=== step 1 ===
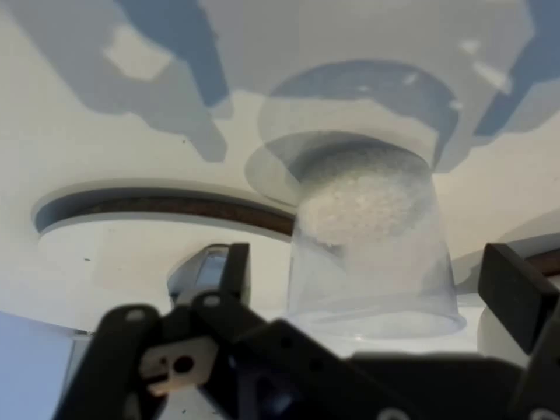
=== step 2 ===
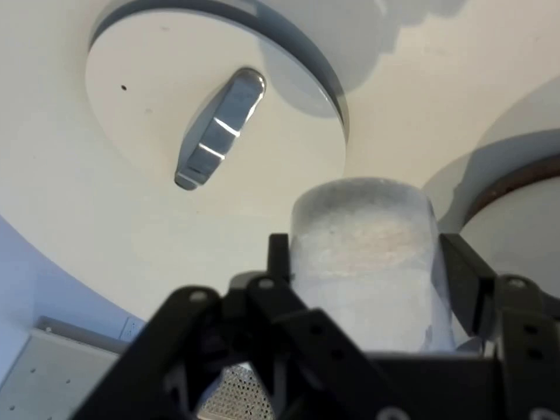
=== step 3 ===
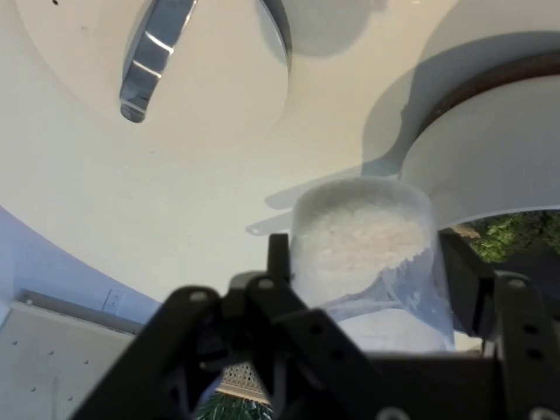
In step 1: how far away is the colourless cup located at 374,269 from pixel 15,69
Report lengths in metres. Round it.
0.13 m
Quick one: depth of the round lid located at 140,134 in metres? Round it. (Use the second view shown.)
0.35 m
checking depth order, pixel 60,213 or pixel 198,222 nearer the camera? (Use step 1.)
pixel 198,222
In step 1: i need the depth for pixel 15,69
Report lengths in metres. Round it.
0.14 m
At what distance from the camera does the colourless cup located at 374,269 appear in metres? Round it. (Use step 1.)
0.14 m
